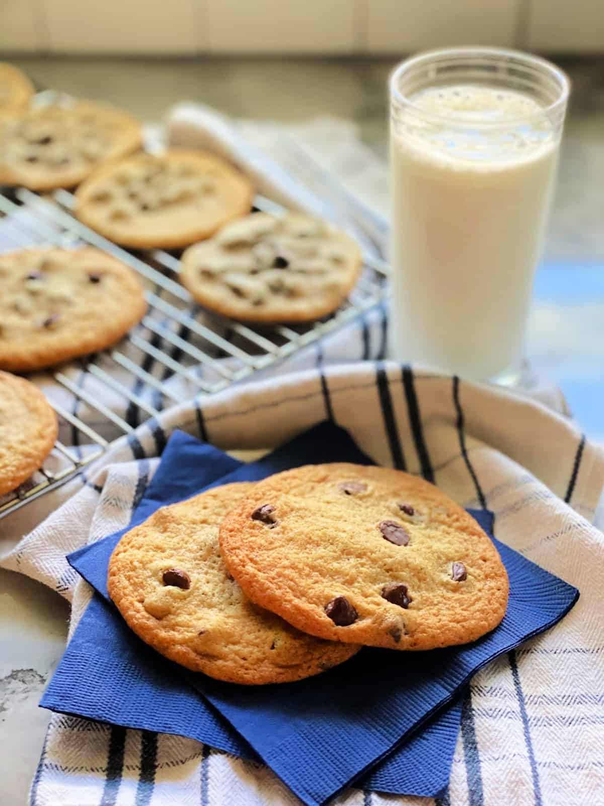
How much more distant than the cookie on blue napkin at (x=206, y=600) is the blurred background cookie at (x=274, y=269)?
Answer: 150 millimeters
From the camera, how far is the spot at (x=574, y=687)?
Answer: 414 millimeters
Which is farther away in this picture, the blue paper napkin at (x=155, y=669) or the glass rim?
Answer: The glass rim
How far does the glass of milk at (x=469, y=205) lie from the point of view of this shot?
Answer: 493 millimeters
